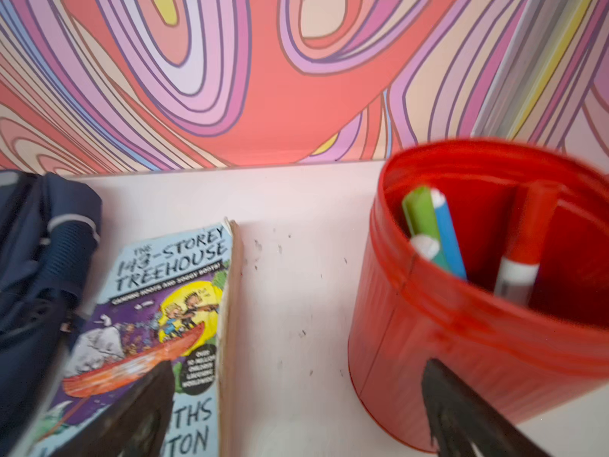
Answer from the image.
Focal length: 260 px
[INFO] the point at x=174, y=32 camera distance: 33.7cm
[INFO] depth excess of the point at x=44, y=235 over the point at x=53, y=363: 5.8cm
[INFO] camera range to the point at x=474, y=206: 15.1cm
[INFO] 3D dist the point at x=518, y=210 to the point at x=474, y=206: 2.2cm
[INFO] depth of the point at x=518, y=210: 13.2cm
[INFO] depth to the point at x=543, y=122: 31.2cm
[INFO] the point at x=60, y=284 z-depth: 22.4cm
